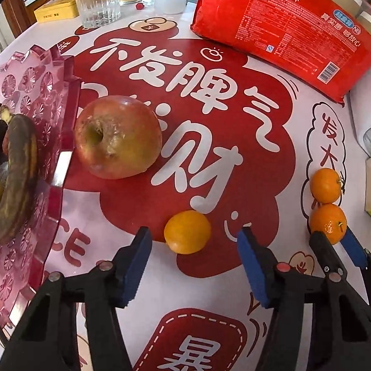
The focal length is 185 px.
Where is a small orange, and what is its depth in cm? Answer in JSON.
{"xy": [187, 231], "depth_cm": 12.4}
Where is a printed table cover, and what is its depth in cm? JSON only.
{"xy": [298, 166], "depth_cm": 18.5}
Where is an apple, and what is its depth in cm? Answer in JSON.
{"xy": [118, 137], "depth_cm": 10.5}
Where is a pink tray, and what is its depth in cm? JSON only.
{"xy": [55, 80], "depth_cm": 10.7}
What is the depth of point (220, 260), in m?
0.149
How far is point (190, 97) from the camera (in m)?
0.184
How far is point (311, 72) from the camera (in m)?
0.199
